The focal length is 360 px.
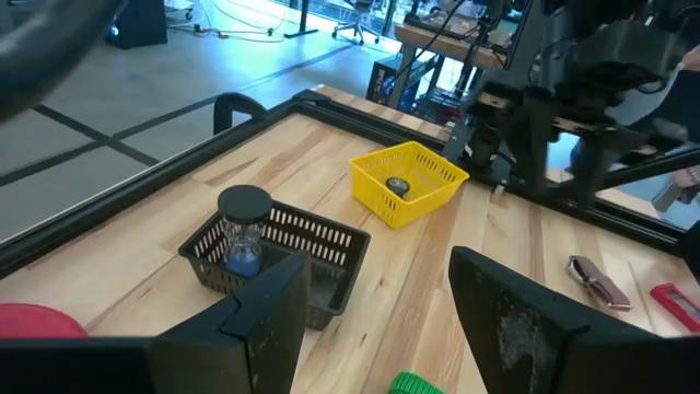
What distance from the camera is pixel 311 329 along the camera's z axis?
0.336m

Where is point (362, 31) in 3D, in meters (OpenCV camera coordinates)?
(0.138, -2.276, 4.746)

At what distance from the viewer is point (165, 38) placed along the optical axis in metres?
3.344

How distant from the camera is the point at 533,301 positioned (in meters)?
0.070

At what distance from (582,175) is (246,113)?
1.686ft

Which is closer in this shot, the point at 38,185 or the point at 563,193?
the point at 563,193

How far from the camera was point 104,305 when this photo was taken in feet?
1.024

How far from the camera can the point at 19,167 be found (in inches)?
64.69

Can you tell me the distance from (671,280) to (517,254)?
0.242m

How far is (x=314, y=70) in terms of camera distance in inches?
140.10

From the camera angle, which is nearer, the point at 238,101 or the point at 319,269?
the point at 319,269

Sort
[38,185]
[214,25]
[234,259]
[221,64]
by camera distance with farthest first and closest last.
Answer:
[214,25], [221,64], [38,185], [234,259]

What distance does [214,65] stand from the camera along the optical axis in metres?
3.180

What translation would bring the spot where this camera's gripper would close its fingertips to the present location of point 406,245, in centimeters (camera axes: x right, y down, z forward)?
(6.0, 3.9, 34.9)

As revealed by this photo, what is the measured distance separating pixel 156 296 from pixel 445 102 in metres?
2.891

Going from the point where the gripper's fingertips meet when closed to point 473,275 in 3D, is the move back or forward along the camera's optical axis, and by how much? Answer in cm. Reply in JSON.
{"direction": "back", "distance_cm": 2.0}

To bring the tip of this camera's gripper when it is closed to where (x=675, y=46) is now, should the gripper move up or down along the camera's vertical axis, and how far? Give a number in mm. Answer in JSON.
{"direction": "up", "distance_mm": 121}

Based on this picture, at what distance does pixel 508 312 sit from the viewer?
2.92 inches

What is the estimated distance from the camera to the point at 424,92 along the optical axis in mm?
2979

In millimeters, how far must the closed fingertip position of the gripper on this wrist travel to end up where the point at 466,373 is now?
280

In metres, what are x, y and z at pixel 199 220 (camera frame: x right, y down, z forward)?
(-0.182, 0.024, 0.420)

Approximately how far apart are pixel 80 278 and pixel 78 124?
221.3 cm

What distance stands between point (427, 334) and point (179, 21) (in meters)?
4.497

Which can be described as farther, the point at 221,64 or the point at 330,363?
the point at 221,64

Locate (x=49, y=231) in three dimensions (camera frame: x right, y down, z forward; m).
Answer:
(-0.298, 0.031, 0.345)

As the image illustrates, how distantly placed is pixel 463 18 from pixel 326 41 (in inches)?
111.40

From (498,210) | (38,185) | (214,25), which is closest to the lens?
(498,210)
